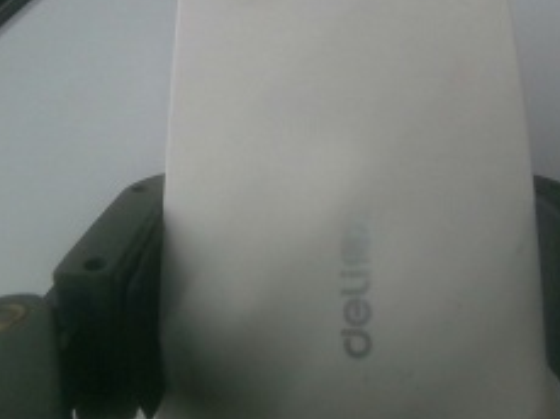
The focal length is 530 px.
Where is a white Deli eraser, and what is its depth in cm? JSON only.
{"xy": [351, 330], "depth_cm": 8.2}
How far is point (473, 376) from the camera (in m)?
0.08
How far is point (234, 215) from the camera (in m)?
0.09
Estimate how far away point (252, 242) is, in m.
0.08
